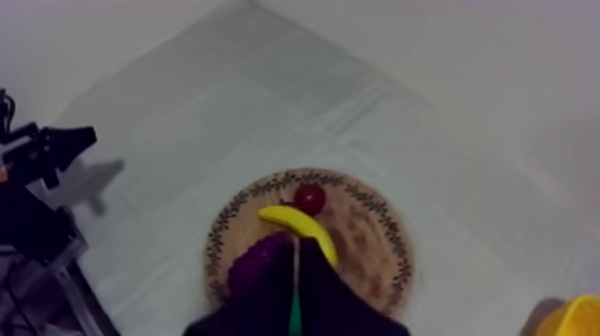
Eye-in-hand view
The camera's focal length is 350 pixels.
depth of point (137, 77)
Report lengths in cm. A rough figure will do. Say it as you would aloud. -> Seventy-one centimetres
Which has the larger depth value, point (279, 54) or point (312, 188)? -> Point (279, 54)
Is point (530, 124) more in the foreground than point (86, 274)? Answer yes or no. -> No
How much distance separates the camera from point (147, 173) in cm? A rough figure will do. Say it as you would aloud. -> Fifty-seven centimetres
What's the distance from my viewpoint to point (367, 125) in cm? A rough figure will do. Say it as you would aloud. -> Sixty-two centimetres
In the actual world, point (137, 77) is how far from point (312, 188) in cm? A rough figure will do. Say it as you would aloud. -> Fifty-one centimetres
